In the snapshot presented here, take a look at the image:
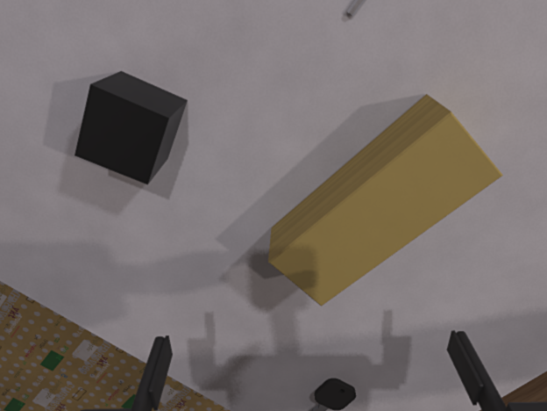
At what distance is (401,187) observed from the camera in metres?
0.172

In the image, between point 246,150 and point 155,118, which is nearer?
point 155,118

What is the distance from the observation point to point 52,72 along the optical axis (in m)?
0.190

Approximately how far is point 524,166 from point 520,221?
32mm

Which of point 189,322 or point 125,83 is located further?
point 189,322

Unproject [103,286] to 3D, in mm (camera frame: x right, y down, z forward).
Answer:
(-104, 49, 247)

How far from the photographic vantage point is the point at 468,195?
0.566ft

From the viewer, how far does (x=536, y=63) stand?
0.179 metres

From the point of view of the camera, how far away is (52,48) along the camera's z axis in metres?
0.185

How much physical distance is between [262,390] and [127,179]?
0.567 feet

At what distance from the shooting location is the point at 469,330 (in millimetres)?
251

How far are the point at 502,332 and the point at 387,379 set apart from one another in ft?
0.261

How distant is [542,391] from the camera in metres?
0.504

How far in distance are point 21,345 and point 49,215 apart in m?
1.224

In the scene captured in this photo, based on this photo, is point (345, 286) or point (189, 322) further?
point (189, 322)

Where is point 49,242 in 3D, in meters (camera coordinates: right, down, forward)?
(-0.129, 0.021, 0.234)

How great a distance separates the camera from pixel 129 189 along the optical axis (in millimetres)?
216
